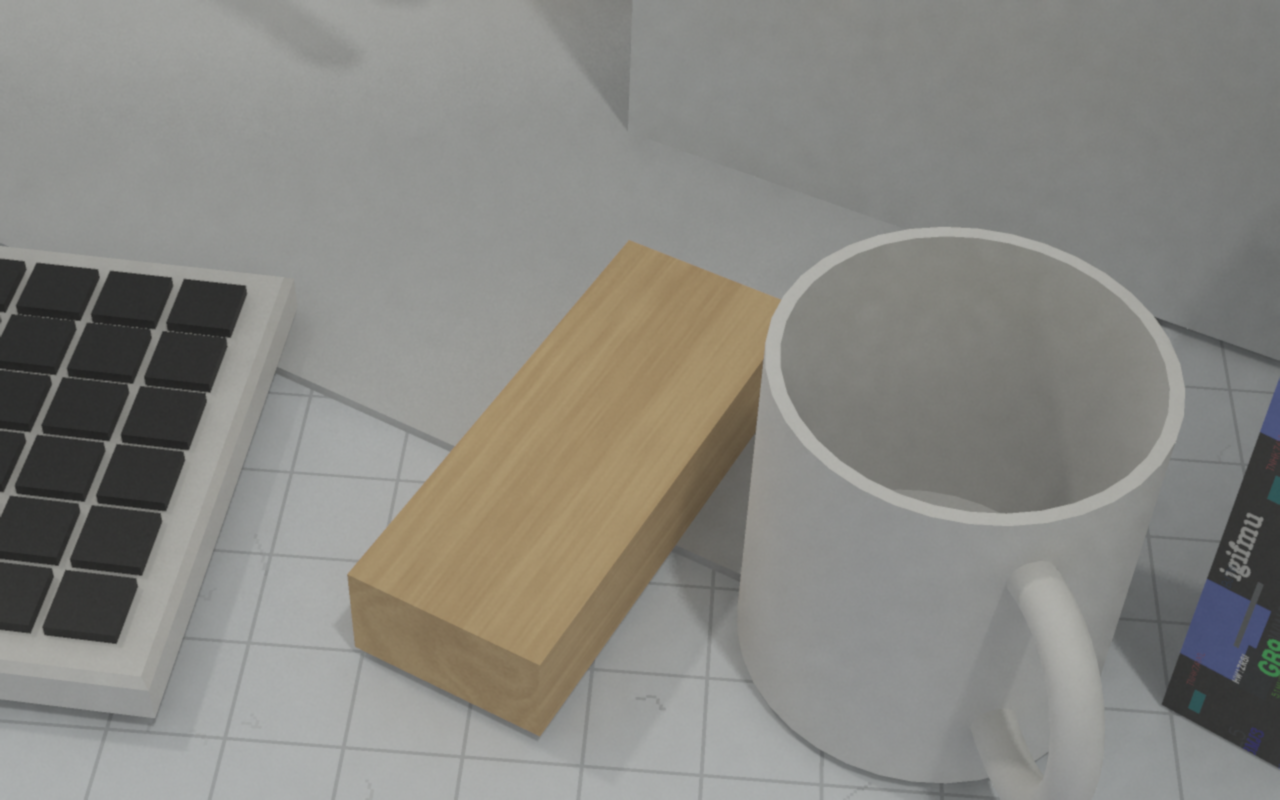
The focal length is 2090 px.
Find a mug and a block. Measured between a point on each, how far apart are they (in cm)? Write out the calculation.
Mug: pixel (970, 426), depth ≈ 48.3 cm
Block: pixel (568, 489), depth ≈ 46.9 cm
Offset across the image ≈ 9.3 cm
Depth offset = 48.3 - 46.9 = 1.4 cm
Straight-line distance = √(offset across the image² + depth offset²) = √(9.3² + 1.4²) = 9.4 cm
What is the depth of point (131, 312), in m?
0.516
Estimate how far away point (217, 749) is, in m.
0.452
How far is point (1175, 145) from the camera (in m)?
0.514
